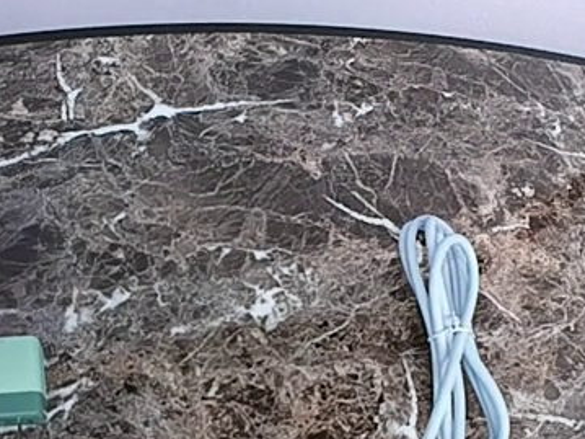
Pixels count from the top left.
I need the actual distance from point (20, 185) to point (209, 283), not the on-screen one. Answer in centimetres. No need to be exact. 14 cm
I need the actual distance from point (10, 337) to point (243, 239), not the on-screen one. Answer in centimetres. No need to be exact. 16 cm
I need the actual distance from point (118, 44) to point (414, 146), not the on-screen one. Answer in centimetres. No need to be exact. 25 cm
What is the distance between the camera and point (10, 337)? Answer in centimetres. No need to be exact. 29 cm
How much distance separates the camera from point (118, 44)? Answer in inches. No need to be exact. 16 in
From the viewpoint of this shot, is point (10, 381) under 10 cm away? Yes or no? no
